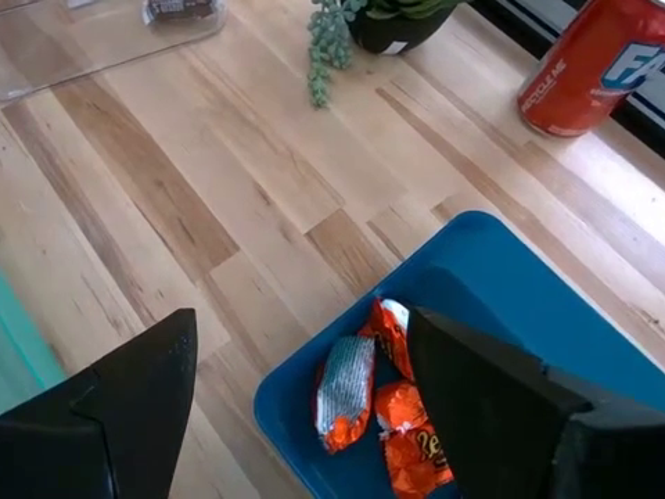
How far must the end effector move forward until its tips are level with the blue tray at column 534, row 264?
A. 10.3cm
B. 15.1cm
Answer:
B
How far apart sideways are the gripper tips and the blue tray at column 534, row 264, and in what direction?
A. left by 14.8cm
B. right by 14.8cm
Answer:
B
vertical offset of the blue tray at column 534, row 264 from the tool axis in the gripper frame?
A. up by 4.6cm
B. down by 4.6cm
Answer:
B
